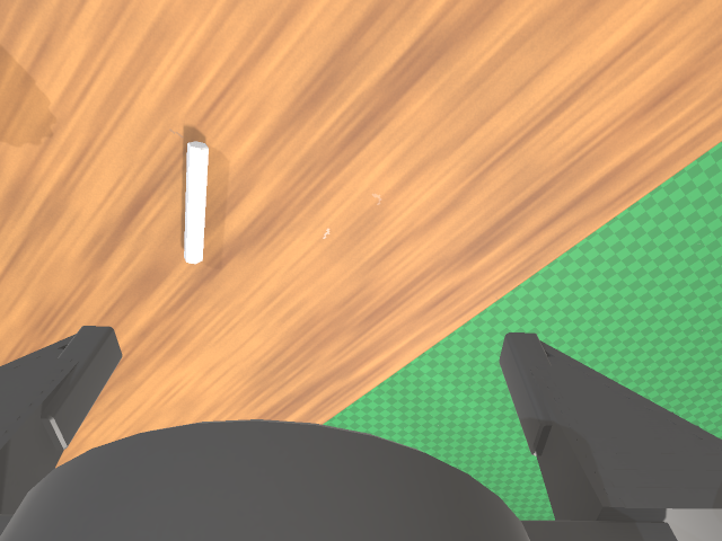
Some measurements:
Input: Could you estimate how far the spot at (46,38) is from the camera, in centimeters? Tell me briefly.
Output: Measured from the camera, the spot at (46,38) is 16cm away.
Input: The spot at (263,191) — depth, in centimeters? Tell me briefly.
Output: Measured from the camera, the spot at (263,191) is 19cm away.
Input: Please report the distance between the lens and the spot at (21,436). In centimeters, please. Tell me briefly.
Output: From the viewpoint of this photo, the spot at (21,436) is 8cm away.
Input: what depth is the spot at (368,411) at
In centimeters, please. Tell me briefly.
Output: The camera sees the spot at (368,411) at a depth of 132cm.
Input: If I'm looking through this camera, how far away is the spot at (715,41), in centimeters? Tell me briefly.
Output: The range from the camera to the spot at (715,41) is 16cm.
